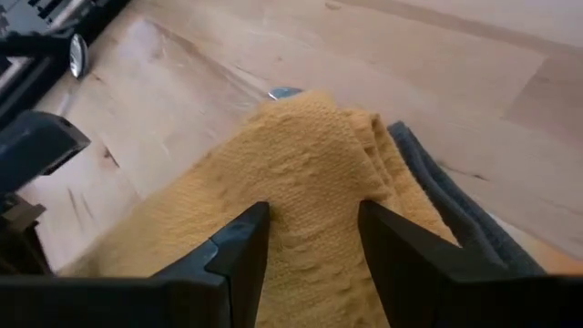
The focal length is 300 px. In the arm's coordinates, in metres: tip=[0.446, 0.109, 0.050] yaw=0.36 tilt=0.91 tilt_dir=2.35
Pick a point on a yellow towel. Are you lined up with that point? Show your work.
Yellow towel: pixel (311, 159)
Going straight down, the gripper lands at: (327, 219)
Gap right in the picture: about -0.001 m
Gap up in the picture: about 0.022 m
Picture right, in the arm's axes = (cos(yaw), sin(yaw)) = (cos(0.36), sin(0.36)) = (0.936, 0.352)
Picture up, in the arm's axes = (-sin(yaw), cos(yaw)) = (-0.352, 0.936)
Move = gap right * picture right + gap up * picture up = -0.001 * (0.936, 0.352) + 0.022 * (-0.352, 0.936) = (-0.009, 0.020) m
Target = tip + move = (0.446, 0.109) + (-0.009, 0.020) = (0.437, 0.129) m
Length of the move = sqrt((-0.009)^2 + 0.020^2) = 0.022 m
Lined up (within 0.02 m)? 0.022 >= 0.02, so no
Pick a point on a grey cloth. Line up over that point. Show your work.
Grey cloth: pixel (483, 238)
Going straight down, the gripper lands at: (327, 219)
Gap right in the picture: about 0.054 m
Gap up in the picture: about -0.003 m
Picture right, in the arm's axes = (cos(yaw), sin(yaw)) = (cos(0.36), sin(0.36)) = (0.936, 0.352)
Picture up, in the arm's axes = (-sin(yaw), cos(yaw)) = (-0.352, 0.936)
Move = gap right * picture right + gap up * picture up = 0.054 * (0.936, 0.352) + (-0.003) * (-0.352, 0.936) = (0.052, 0.016) m
Target = tip + move = (0.446, 0.109) + (0.052, 0.016) = (0.498, 0.125) m
Length of the move = sqrt(0.052^2 + 0.016^2) = 0.054 m
Lined up before the move (within 0.02 m)? 0.054 >= 0.02, so no
